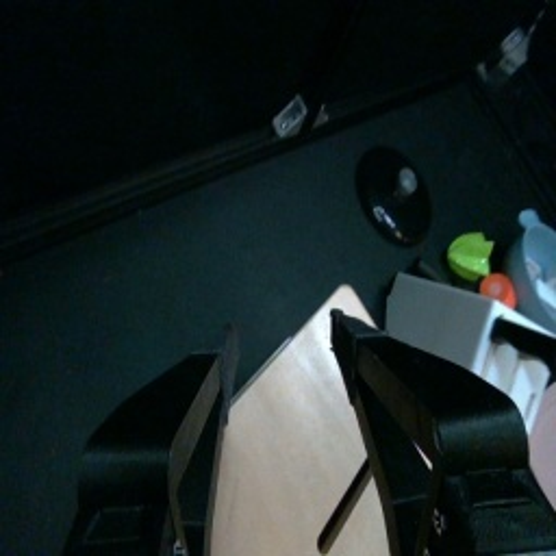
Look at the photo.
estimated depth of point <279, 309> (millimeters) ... 334
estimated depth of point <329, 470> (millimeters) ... 192
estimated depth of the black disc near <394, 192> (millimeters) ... 427
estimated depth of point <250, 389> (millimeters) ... 191
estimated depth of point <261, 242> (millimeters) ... 351
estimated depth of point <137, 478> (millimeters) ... 70
